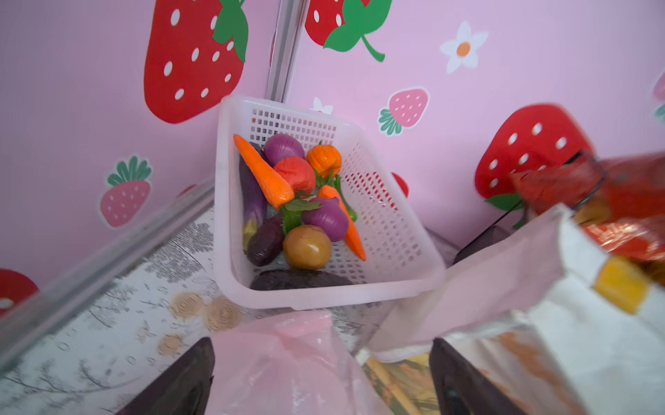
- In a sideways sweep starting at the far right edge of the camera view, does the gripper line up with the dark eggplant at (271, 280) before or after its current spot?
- after
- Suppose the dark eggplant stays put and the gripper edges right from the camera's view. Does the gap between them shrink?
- no
